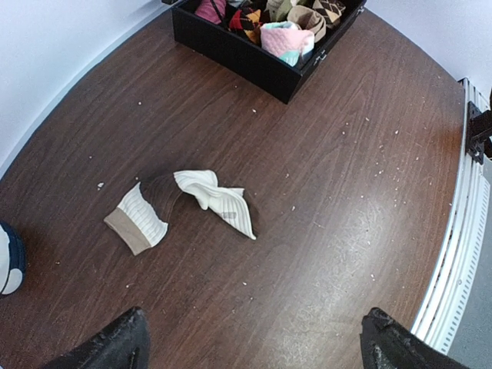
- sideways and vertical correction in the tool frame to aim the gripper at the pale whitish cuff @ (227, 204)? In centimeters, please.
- The sideways and vertical offset from the gripper's axis to the pale whitish cuff @ (227, 204) is 3.4 cm left and 5.9 cm down.
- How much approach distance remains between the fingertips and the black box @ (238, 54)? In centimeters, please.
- Around 35.2 cm to go.
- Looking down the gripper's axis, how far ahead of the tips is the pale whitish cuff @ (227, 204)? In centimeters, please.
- The pale whitish cuff @ (227, 204) is 22.4 cm ahead.
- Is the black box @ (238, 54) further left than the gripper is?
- yep
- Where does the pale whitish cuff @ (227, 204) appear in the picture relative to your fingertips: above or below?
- The pale whitish cuff @ (227, 204) appears above the fingertips in the picture.
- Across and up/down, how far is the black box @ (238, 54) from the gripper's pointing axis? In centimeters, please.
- The sideways and vertical offset from the gripper's axis to the black box @ (238, 54) is 2.6 cm left and 13.2 cm up.
